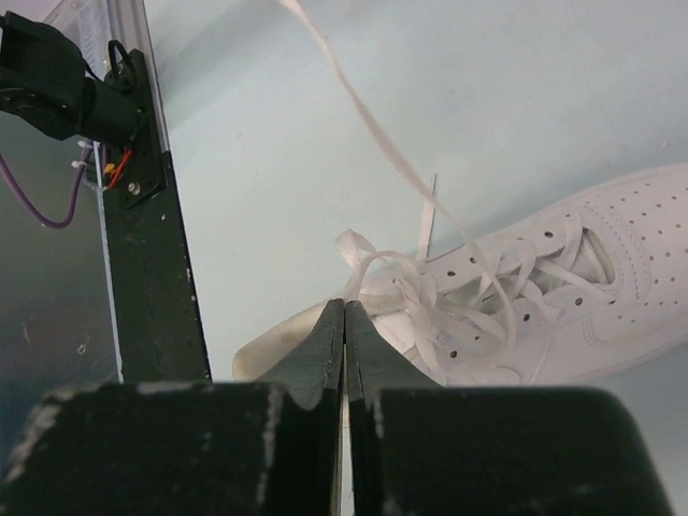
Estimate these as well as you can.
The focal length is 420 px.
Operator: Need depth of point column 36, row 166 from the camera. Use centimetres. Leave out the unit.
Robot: 61.0
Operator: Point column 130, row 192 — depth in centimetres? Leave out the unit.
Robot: 47.8
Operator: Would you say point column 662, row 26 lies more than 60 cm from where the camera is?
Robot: no
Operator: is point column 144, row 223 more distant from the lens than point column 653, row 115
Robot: yes
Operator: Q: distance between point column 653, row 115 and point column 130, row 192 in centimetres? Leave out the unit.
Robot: 49.0
